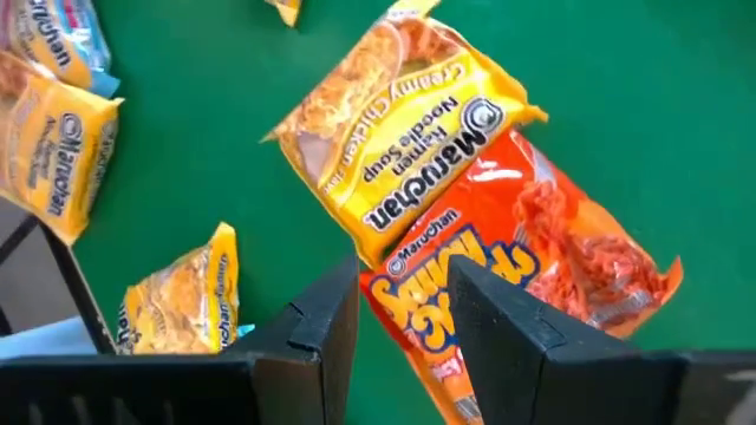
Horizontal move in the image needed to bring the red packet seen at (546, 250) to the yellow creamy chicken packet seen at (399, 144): left.
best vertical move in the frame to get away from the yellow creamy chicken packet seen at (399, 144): down
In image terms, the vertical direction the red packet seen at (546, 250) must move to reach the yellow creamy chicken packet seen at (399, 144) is up.
